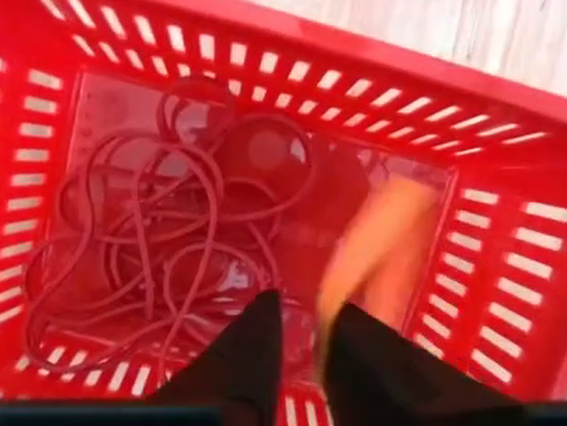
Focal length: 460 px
Prompt: Which direction and how far sideways to align the fingertips with the red basket located at (x=550, y=162)?
Response: 6 centimetres right

Prompt: Looking down the gripper's axis, how far ahead of the tips is the red basket located at (x=550, y=162)?
Response: roughly 1 centimetre

